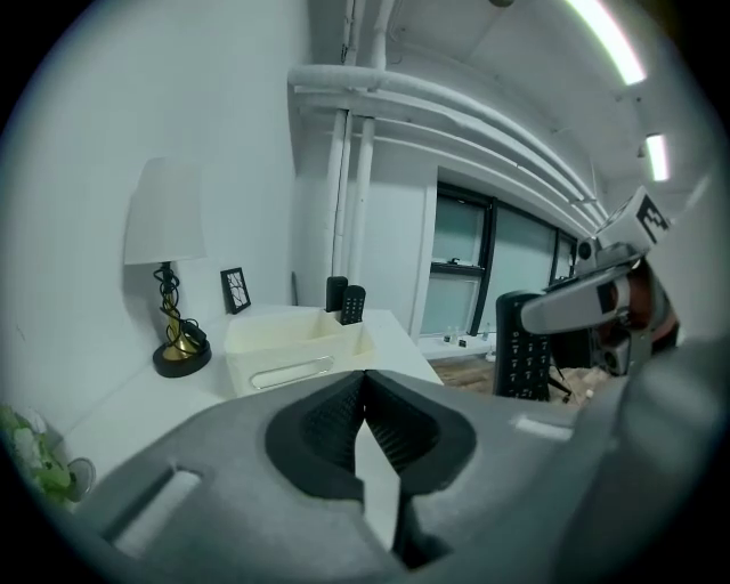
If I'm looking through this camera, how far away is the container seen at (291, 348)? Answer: 0.214 m
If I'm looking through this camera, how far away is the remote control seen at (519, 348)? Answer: 0.099 m
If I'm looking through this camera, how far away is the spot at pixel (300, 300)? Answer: 1.350 m
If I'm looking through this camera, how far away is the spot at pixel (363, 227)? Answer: 1.096 m
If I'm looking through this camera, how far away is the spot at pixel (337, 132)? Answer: 0.913 m
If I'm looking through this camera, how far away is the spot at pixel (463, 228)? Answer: 1.729 m
